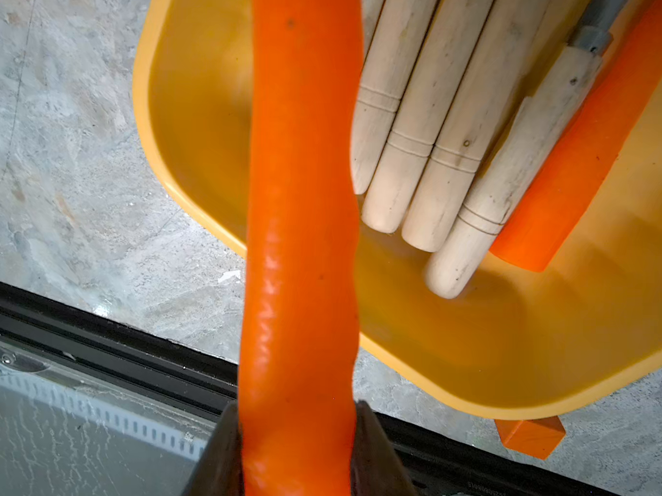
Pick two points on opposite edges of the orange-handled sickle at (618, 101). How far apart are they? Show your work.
Actual size: about 2.4 cm
Opposite edges: (595, 87), (640, 115)
Size in pixels = sqrt((640 - 595)^2 + (115 - 87)^2) = 53 px
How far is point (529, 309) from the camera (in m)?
0.20
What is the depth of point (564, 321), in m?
0.18
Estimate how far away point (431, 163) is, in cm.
17.0
